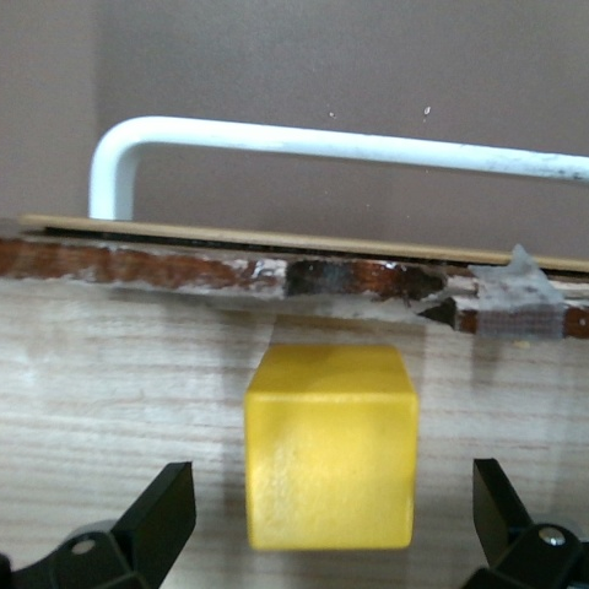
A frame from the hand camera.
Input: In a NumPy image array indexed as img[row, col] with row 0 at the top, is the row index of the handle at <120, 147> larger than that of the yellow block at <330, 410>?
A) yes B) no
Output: B
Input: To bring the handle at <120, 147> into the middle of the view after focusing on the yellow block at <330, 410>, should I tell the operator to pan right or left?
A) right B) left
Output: B
